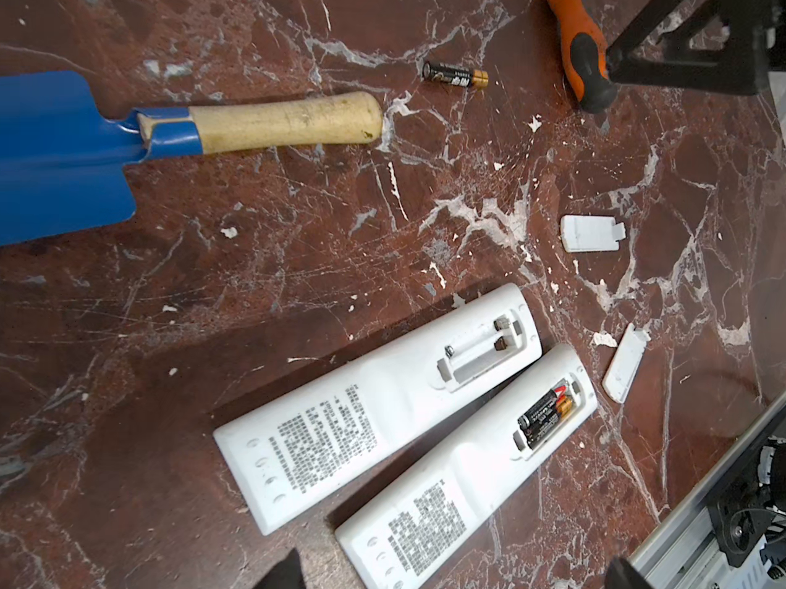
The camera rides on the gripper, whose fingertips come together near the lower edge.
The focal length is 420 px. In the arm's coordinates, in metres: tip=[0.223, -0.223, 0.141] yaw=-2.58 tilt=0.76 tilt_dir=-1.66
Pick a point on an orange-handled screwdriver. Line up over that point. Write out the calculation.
Orange-handled screwdriver: at (584, 47)
Spot straight below the gripper: (322, 491)
Gap right in the image: about 0.172 m
Gap up in the image: about 0.272 m
Image right, in the arm's axes = (cos(yaw), sin(yaw)) = (cos(-2.58), sin(-2.58)) = (-0.846, -0.533)
Image up, in the arm's axes = (-sin(yaw), cos(yaw)) = (0.533, -0.846)
Move = gap right * image right + gap up * image up = 0.172 * (-0.846, -0.533) + 0.272 * (0.533, -0.846) = (-0.001, -0.322) m
Target = tip + move = (0.223, -0.223) + (-0.001, -0.322) = (0.222, -0.545) m
Length of the move = sqrt((-0.001)^2 + (-0.322)^2) = 0.322 m
Lined up already (within 0.02 m)? 0.322 >= 0.02, so no
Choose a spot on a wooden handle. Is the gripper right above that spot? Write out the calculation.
Wooden handle: at (337, 120)
Spot straight below the gripper: (322, 491)
Gap right in the image: about 0.000 m
Gap up in the image: about 0.169 m
Image right, in the arm's axes = (cos(yaw), sin(yaw)) = (cos(-2.58), sin(-2.58)) = (-0.846, -0.533)
Image up, in the arm's axes = (-sin(yaw), cos(yaw)) = (0.533, -0.846)
Move = gap right * image right + gap up * image up = 0.000 * (-0.846, -0.533) + 0.169 * (0.533, -0.846) = (0.090, -0.143) m
Target = tip + move = (0.223, -0.223) + (0.090, -0.143) = (0.313, -0.366) m
Length of the move = sqrt(0.090^2 + (-0.143)^2) = 0.169 m
Lined up (within 0.02 m)? 0.169 >= 0.02, so no
